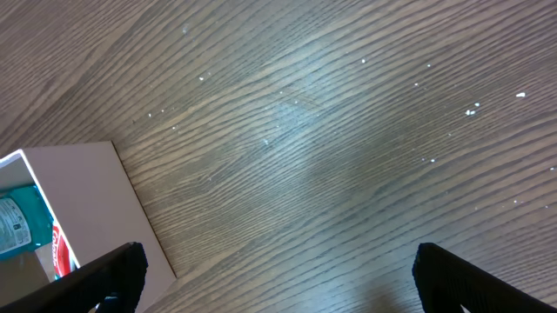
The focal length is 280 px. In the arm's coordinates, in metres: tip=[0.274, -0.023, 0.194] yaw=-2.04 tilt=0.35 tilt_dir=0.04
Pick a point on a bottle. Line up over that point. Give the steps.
Bottle: pixel (26, 218)
Where the gripper would land: (311, 165)
Error right in the image ≈ -0.326 m
Error up in the image ≈ -0.069 m
Image right, in the arm's axes = (cos(yaw), sin(yaw)) = (cos(-2.04), sin(-2.04)) = (-0.452, -0.892)
Image up, in the arm's axes = (-sin(yaw), cos(yaw)) = (0.892, -0.452)
Move = error right × image right + error up × image up = -0.326 × (-0.452, -0.892) + (-0.069) × (0.892, -0.452) = (0.086, 0.322) m
Target = tip + move = (0.274, -0.023) + (0.086, 0.322) = (0.360, 0.299) m
Distance to move = √(0.086² + 0.322²) = 0.333 m
Lined up before moving (within 0.02 m)? 0.333 ≥ 0.02, so no
